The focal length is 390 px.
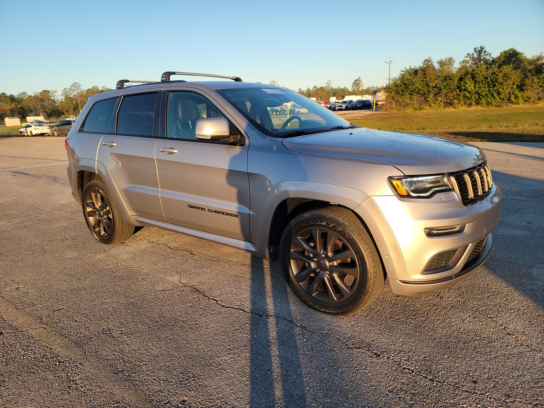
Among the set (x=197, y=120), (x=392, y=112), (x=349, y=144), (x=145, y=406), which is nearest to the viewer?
(x=145, y=406)

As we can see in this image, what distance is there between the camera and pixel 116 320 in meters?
3.26

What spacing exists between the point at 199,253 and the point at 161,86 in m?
1.92

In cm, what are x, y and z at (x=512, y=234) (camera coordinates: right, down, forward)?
(287, 37, 472)

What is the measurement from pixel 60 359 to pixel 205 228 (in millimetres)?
1654

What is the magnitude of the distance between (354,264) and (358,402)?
102 cm

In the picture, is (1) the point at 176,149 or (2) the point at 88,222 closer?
(1) the point at 176,149

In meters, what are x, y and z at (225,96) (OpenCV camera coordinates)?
(-0.46, -1.05, 3.86)

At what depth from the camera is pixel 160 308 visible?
3.42 m

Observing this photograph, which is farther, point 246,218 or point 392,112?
point 392,112

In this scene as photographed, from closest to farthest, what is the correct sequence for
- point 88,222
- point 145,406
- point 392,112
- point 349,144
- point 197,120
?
point 145,406 → point 349,144 → point 197,120 → point 88,222 → point 392,112

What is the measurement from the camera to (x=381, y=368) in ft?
8.36

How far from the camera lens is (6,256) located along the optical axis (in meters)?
4.83

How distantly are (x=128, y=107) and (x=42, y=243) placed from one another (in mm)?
2242

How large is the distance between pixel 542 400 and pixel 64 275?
422 cm

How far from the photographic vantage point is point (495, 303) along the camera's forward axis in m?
3.26

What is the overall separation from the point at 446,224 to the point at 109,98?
4.15 m

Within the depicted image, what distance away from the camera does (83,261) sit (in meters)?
4.56

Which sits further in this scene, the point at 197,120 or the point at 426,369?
the point at 197,120

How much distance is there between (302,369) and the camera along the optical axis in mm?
2543

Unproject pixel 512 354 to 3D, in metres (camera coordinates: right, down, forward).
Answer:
(1.59, 1.00, 2.61)

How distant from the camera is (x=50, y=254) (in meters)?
4.83

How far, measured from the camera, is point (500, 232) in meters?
4.81
